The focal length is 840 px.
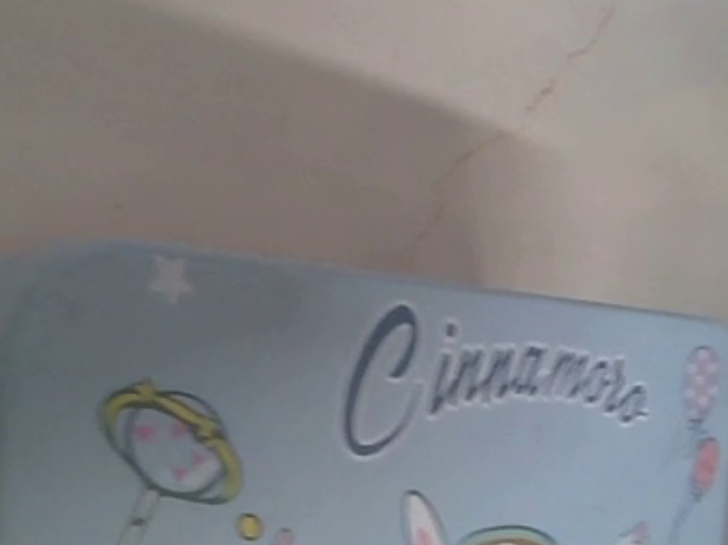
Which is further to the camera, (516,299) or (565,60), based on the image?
(565,60)

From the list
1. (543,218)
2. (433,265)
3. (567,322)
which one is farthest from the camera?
(543,218)

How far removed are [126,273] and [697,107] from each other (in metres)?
0.290

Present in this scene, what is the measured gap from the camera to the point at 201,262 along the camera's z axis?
109 millimetres

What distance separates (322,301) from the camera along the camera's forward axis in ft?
0.400

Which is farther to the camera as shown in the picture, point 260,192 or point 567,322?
point 260,192

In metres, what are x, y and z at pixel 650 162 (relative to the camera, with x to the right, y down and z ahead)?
(0.104, -0.040, 0.317)

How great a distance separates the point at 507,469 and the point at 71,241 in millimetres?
98

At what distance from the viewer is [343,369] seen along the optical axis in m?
0.124

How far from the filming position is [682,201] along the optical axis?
13.10 inches

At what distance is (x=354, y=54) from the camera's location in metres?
0.221

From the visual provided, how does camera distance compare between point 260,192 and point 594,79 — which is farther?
point 594,79

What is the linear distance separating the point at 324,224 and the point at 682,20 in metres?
0.189

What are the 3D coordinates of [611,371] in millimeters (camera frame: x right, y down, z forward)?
(49, 20, 170)

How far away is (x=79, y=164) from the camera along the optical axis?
17.2 centimetres

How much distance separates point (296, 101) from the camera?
209mm

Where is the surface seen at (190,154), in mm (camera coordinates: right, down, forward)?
(-39, -26, 189)

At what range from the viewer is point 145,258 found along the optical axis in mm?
104

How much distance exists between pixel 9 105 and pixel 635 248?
226mm

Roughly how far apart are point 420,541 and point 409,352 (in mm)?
32

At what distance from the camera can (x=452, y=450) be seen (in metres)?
0.140

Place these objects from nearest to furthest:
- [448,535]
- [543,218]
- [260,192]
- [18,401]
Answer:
[18,401] → [448,535] → [260,192] → [543,218]
